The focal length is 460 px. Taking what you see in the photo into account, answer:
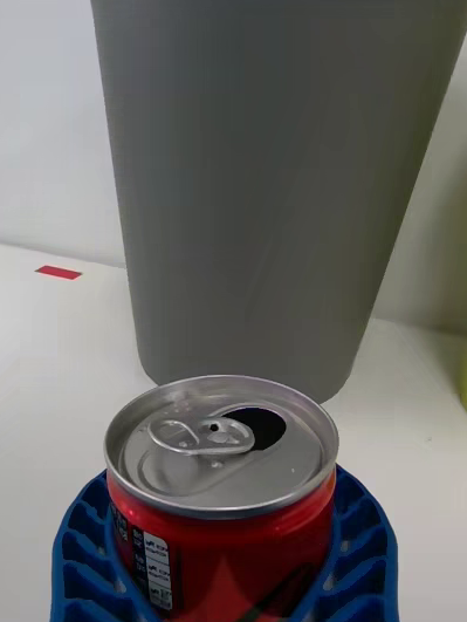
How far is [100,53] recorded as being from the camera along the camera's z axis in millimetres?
226

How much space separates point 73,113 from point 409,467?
39.9cm

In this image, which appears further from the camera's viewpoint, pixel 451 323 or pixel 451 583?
pixel 451 323

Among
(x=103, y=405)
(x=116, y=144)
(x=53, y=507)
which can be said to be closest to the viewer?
(x=53, y=507)

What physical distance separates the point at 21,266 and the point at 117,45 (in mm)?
313

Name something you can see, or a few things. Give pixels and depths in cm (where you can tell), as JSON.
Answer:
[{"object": "red can", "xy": [222, 494]}, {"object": "gray bin", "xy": [276, 168], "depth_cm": 20.5}]

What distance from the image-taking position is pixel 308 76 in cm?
18.4

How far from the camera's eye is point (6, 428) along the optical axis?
251 mm

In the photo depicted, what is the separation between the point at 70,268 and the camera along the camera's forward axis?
46.6cm

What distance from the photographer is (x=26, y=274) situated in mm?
445

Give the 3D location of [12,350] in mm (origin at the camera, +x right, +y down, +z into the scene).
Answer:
(-157, 28, 321)

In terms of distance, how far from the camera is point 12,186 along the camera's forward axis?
478mm

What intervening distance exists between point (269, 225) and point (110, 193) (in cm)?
27.5

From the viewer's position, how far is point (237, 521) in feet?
0.309

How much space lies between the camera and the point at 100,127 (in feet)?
1.376

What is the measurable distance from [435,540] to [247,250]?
0.161 m

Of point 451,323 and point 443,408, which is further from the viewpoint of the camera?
point 451,323

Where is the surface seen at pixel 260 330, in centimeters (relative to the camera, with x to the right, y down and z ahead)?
(1.5, 1.1, 25.1)
